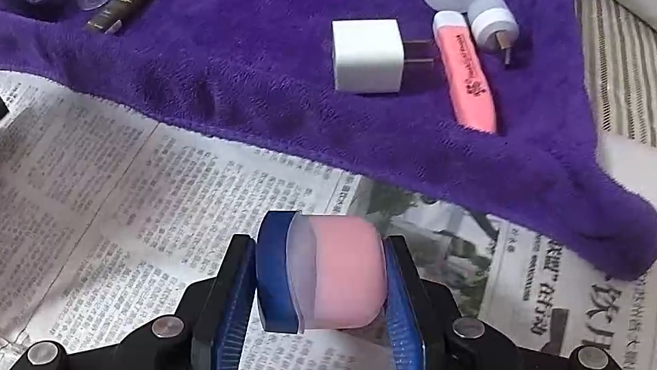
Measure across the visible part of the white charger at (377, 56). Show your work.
Physical size ≈ 3.0 cm
Edges: (333, 57), (405, 56)
Apparent size = √((405 - 333)² + (57 - 56)²) = 72 px
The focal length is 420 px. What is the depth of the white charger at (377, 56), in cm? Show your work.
Distance from the camera = focal length · physical size / apparent size = 420 · 3.0 / 72 = 17.5 cm
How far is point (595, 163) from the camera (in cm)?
12.0
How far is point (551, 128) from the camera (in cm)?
14.0
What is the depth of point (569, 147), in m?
0.12
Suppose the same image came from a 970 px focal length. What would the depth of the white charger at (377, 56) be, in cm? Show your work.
Distance from the camera = focal length · physical size / apparent size = 970 · 3.0 / 72 = 40.4 cm
